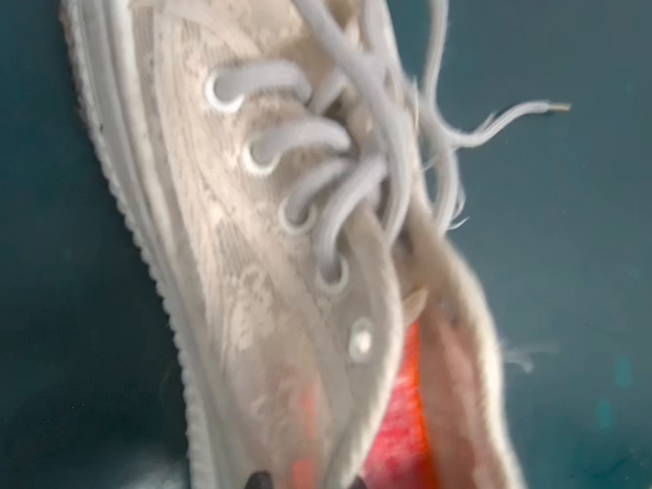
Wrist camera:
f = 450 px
**Find the depth of the spot at [496, 249]. [cm] A rough figure will do. Return JSON.**
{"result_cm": 22}

**Give me the direct distance from the spot at [157, 31] to the shoe located at [262, 206]. [cm] A rough figure will do. Return JSON.**
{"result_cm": 5}

**Could you work out the distance between the spot at [496, 249] and the spot at [65, 398], in cm? A rough figure will do. Return JSON.**
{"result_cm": 18}

**How far is the shoe located at [262, 206] from me, looking through this camera, in cm? A rough figure will do. Return JSON.**
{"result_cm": 11}

**Can you measure the spot at [212, 418] to the spot at [181, 269], in cm? A rough figure will do. Return JSON.**
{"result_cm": 3}

